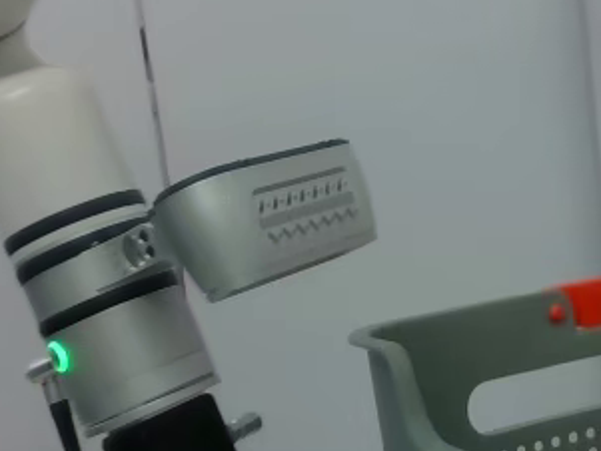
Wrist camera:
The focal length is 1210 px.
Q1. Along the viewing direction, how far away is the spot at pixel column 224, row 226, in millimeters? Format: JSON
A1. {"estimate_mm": 477}

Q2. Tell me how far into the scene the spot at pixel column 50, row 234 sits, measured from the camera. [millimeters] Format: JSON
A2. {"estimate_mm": 478}

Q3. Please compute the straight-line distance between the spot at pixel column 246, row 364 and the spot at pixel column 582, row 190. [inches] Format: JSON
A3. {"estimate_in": 11.5}

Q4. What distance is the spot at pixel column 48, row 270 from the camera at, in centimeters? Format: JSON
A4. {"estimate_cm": 47.8}

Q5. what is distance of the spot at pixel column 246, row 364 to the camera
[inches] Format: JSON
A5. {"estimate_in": 35.1}

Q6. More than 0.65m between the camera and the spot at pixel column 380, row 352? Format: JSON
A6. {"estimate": false}

